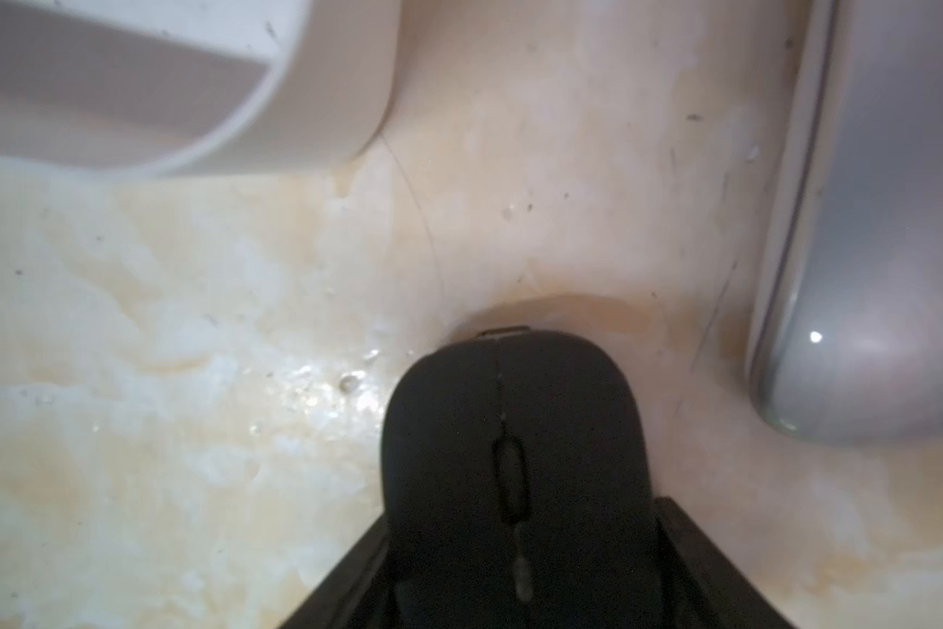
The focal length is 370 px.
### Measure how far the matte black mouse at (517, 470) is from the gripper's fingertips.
around 0.03 m

